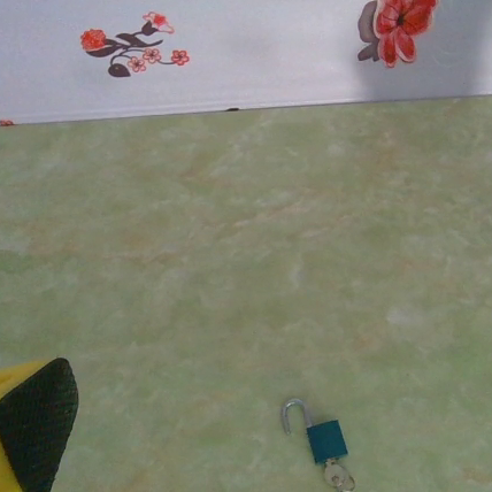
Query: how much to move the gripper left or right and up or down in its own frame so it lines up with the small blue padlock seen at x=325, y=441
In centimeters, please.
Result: right: 2.3 cm, down: 22.9 cm
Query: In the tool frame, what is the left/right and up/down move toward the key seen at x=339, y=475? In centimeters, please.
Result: right: 3.3 cm, down: 24.1 cm
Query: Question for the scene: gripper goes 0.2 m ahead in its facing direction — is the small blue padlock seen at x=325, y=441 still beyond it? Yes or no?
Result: no
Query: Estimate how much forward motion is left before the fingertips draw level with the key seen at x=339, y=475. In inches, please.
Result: 4.7 in
